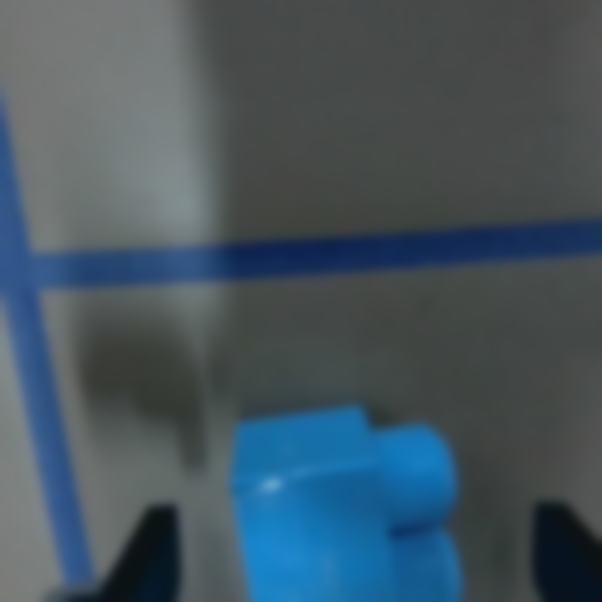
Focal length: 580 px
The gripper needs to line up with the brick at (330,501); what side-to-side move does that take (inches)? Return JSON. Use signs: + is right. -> {"right_in": -0.3}
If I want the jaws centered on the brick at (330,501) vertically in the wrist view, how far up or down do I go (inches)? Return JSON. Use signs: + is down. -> {"down_in": -0.6}
